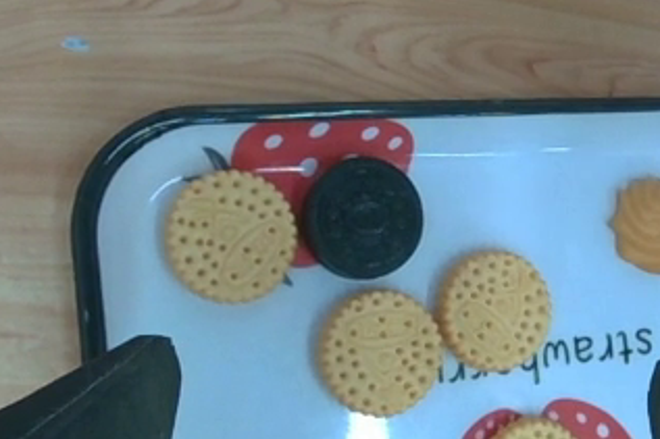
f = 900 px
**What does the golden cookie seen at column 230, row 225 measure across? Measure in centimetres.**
4.6 centimetres.

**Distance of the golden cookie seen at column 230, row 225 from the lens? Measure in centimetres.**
32.2 centimetres.

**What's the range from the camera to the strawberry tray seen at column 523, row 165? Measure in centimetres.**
37.4 centimetres.

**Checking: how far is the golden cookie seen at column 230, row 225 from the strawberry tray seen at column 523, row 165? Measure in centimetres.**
12.6 centimetres.

